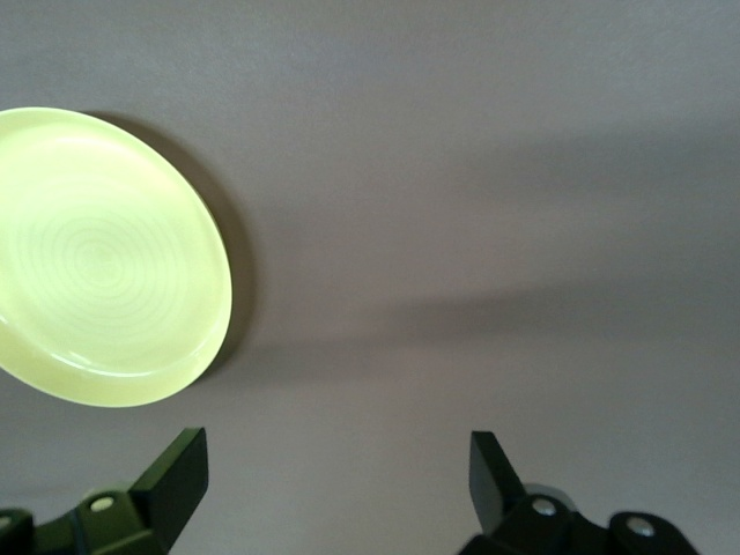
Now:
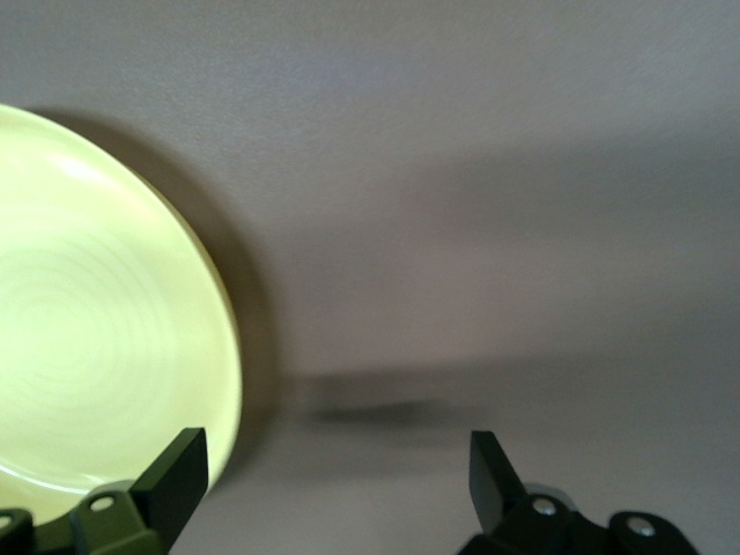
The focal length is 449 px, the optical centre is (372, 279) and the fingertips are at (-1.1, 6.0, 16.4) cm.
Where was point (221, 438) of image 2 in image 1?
[214, 341]
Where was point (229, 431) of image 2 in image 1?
[220, 336]
